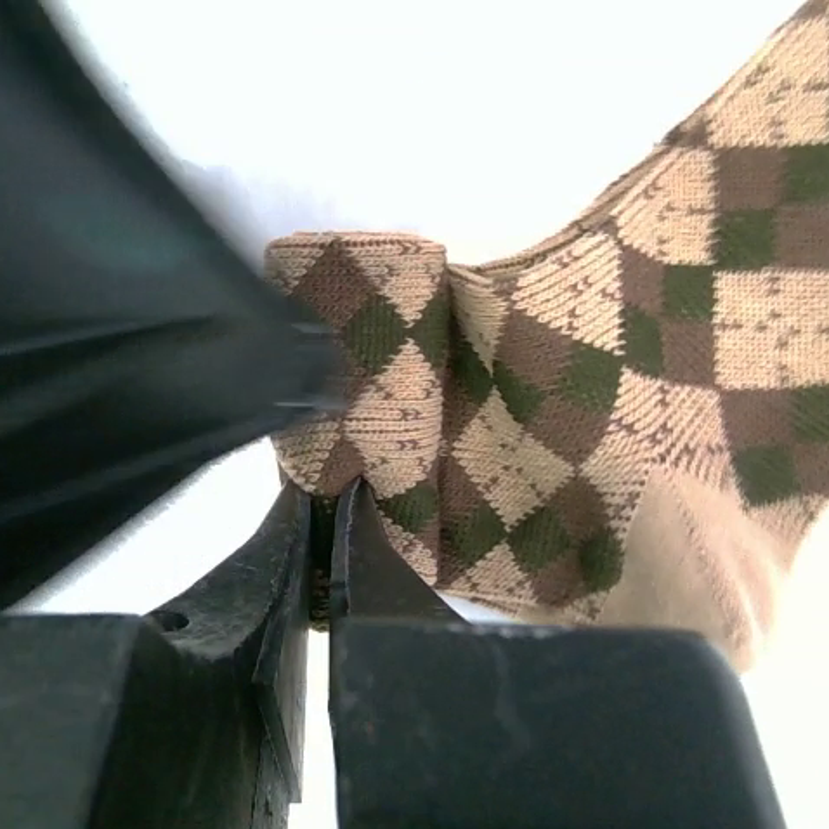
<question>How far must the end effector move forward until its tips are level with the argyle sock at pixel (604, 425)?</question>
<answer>0.8 centimetres</answer>
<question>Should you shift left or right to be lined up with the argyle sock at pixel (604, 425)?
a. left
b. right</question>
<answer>b</answer>
